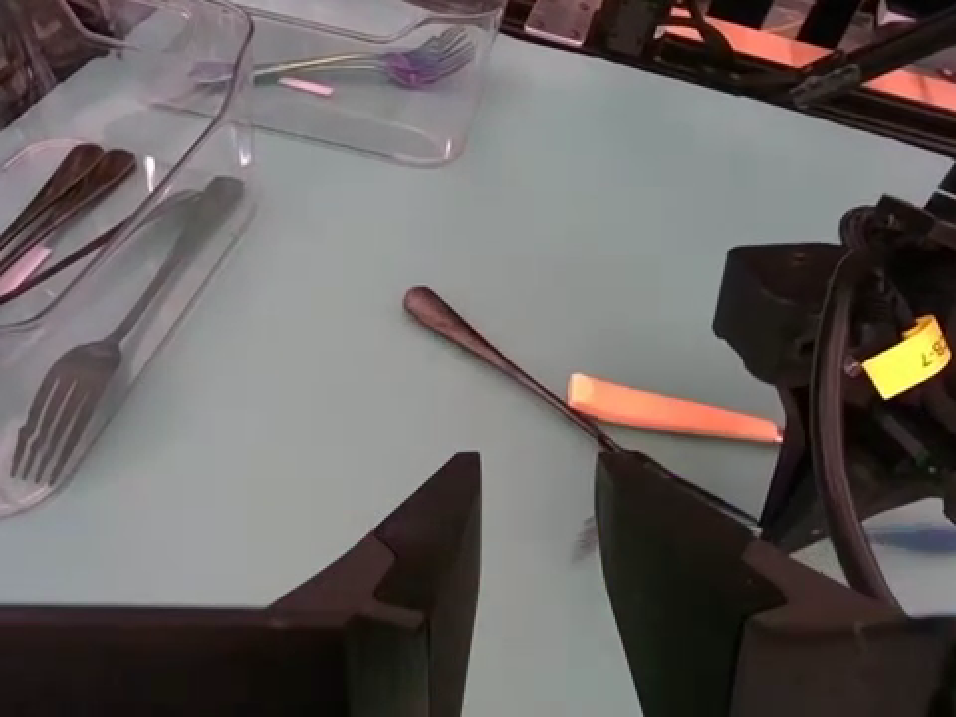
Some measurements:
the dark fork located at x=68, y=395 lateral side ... Left.
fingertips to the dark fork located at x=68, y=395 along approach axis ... 161 mm.
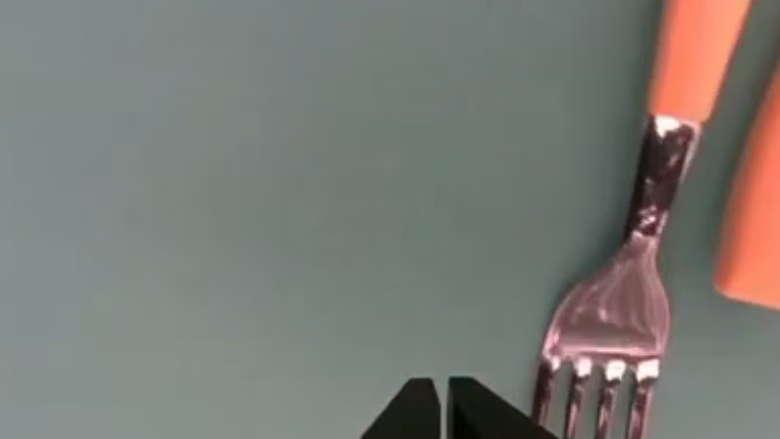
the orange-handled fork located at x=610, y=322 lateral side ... Right.
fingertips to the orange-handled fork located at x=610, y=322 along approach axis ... 25 mm.
